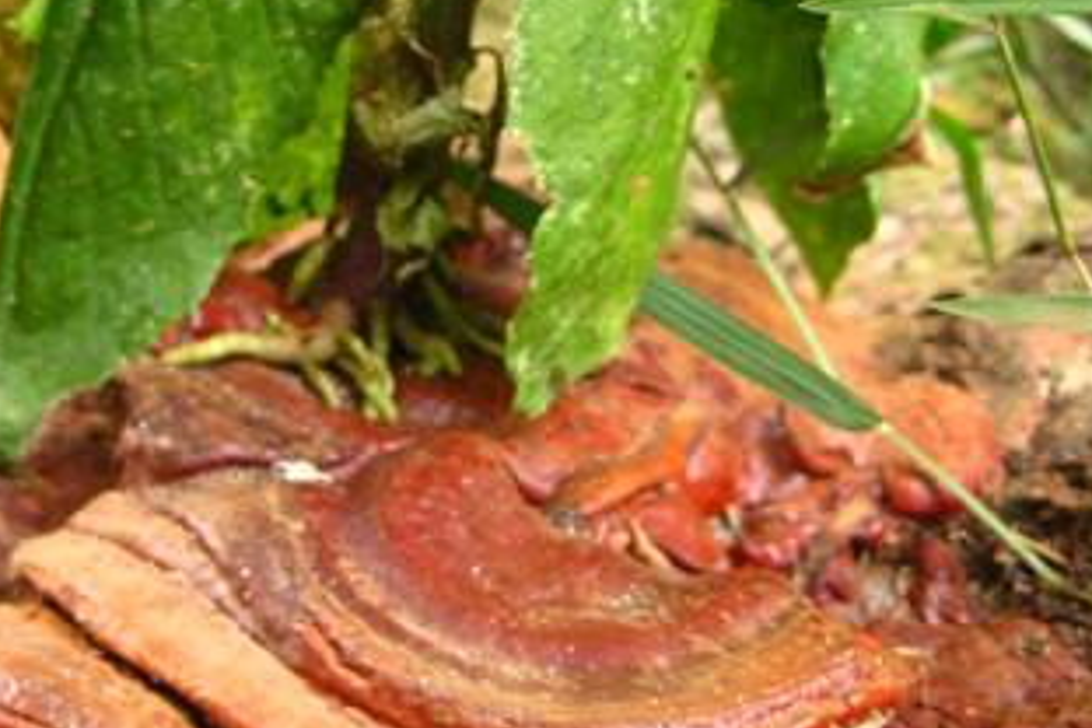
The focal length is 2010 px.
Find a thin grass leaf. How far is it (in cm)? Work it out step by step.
Location: (708, 327)
Endpoints: (449, 169), (876, 425)
Span in the image = √((876 - 449)² + (425 - 169)²) = 498 px
True span ≈ 5.8 cm
Depth = focal length · true span / span in the image = 2010 · 5.8 / 498 = 23.4 cm
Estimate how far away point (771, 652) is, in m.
0.202
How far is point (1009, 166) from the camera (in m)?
0.386
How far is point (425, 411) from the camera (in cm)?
23.5
